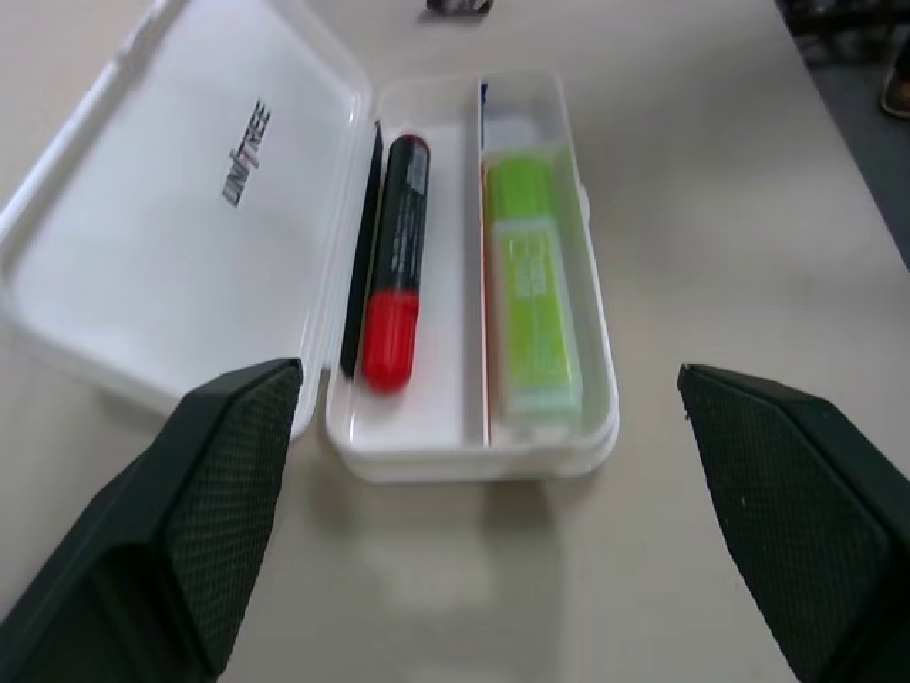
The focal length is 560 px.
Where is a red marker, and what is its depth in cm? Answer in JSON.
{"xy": [393, 305], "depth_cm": 18.1}
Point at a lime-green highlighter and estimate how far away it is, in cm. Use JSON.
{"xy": [535, 370], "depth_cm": 16.5}
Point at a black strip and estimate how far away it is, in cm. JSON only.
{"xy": [371, 205], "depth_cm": 22.1}
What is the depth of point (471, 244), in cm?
21.2
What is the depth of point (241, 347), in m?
0.148
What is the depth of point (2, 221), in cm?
10.6
